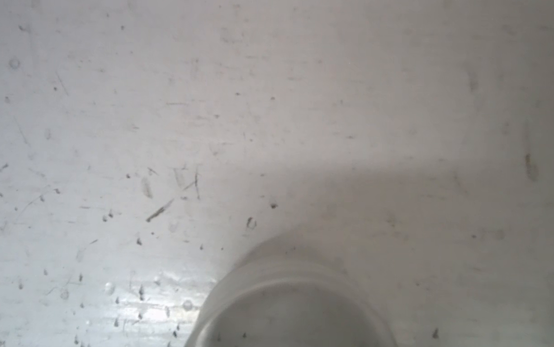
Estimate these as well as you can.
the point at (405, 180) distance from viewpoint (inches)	4
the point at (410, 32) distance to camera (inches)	4
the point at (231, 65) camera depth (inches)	4
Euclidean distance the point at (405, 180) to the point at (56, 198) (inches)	5
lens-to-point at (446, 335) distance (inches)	4
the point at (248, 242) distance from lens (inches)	4
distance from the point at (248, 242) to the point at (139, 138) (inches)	2
